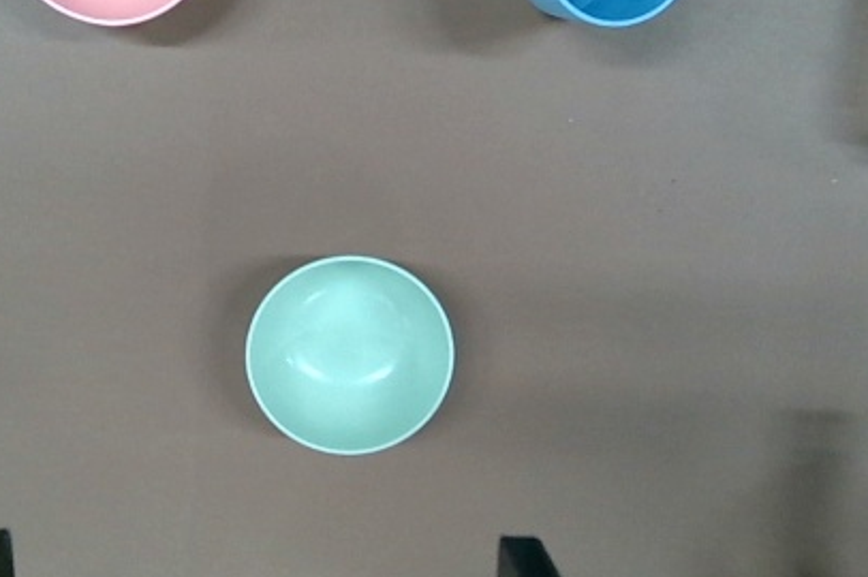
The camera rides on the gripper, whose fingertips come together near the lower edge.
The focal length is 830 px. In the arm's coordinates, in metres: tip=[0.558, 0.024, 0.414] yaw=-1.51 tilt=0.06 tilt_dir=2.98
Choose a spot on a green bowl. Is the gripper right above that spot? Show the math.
Green bowl: pixel (347, 345)
Going straight down, the gripper lands at: (303, 236)
Gap right in the image ≈ 0.030 m
Gap up in the image ≈ -0.077 m
Image right, in the arm's axes = (cos(yaw), sin(yaw)) = (cos(-1.51), sin(-1.51)) = (0.061, -0.998)
Image up, in the arm's axes = (-sin(yaw), cos(yaw)) = (0.998, 0.061)
Move = gap right * image right + gap up * image up = 0.030 * (0.061, -0.998) + (-0.077) * (0.998, 0.061) = (-0.075, -0.035) m
Target = tip + move = (0.558, 0.024) + (-0.075, -0.035) = (0.483, -0.011) m
Length of the move = sqrt((-0.075)^2 + (-0.035)^2) = 0.083 m
Lined up (within 0.02 m)? 0.083 >= 0.02, so no
